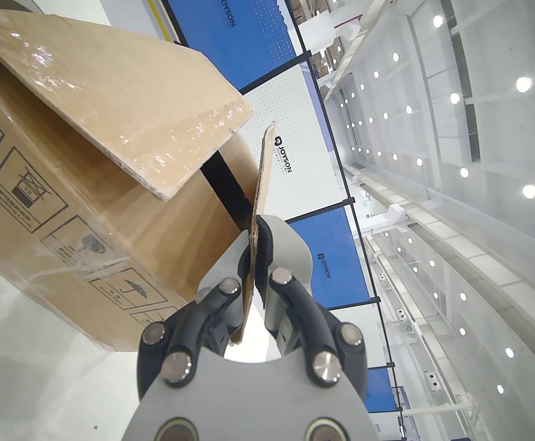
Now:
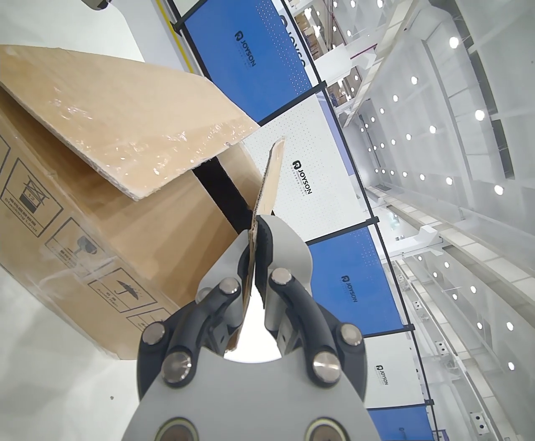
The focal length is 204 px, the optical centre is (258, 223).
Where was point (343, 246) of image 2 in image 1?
[320, 224]
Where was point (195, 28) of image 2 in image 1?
out of view
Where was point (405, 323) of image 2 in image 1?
[372, 295]
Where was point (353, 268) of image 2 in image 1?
[328, 245]
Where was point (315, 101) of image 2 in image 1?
[299, 72]
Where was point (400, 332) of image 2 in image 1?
[367, 303]
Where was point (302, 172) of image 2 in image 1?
[282, 149]
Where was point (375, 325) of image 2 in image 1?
[345, 297]
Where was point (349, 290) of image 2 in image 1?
[324, 266]
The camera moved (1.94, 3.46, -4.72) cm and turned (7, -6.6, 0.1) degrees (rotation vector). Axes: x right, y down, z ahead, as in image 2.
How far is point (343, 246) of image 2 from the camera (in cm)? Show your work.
Same point in image 1: (320, 224)
Lens distortion: small
Without the rotation = (320, 224) rotated by (-7, 6.6, -0.1) degrees = (347, 250)
Shift in x = 347 - 343 = 4 px, too small to triangulate
Depth by eye ≈ 246.7 cm
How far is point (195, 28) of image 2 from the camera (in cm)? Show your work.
Same point in image 1: out of view, so can't triangulate
Depth by eye ≈ 208.1 cm
